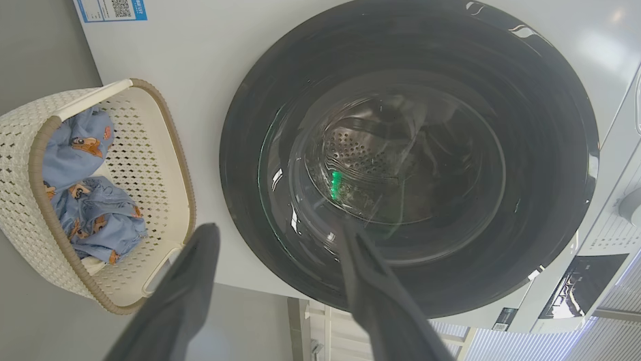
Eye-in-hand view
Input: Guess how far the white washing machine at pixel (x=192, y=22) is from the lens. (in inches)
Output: Somewhere near 15.6in.
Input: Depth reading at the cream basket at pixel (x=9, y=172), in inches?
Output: I'd say 11.6in.
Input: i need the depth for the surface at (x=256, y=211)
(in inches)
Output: Close to 20.1in.
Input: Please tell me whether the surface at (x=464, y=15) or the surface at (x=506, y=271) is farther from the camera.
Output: The surface at (x=506, y=271), by depth.
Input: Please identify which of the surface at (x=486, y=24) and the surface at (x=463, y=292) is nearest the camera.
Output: It's the surface at (x=486, y=24).
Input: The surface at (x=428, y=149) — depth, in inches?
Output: Close to 19.9in.
